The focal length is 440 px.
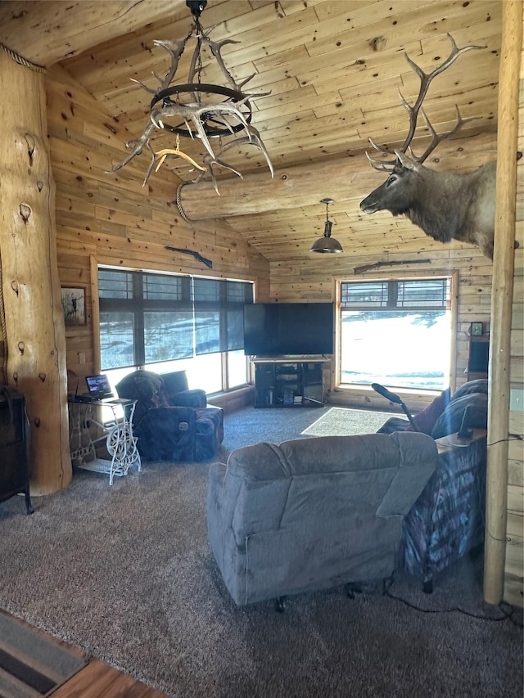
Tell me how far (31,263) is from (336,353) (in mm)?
5108

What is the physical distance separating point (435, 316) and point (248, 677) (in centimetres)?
598

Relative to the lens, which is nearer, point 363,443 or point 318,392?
point 363,443

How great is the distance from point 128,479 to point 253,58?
152 inches

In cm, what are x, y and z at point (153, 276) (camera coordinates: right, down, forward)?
(-132, -88, 535)

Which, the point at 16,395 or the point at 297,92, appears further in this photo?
the point at 297,92

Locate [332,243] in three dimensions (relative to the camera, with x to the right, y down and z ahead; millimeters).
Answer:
(828, -1235, 5133)

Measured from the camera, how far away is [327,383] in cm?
753

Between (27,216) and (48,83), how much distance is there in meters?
1.35

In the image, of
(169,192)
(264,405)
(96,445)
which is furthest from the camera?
(264,405)

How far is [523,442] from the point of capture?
2.16 m

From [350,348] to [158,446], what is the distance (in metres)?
4.16

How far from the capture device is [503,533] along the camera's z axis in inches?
87.7

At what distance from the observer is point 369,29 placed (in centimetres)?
341

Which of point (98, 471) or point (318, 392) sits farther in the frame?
point (318, 392)

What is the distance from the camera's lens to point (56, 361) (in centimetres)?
373

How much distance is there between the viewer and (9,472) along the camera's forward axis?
3.26 meters

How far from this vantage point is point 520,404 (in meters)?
2.15

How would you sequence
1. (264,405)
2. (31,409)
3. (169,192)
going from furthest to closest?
(264,405) > (169,192) > (31,409)

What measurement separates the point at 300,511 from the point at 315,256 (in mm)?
5754

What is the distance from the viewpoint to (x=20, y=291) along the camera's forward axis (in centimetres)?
355

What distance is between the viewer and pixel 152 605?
7.68ft

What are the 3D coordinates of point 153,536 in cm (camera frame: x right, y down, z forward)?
(-76, 131, 306)
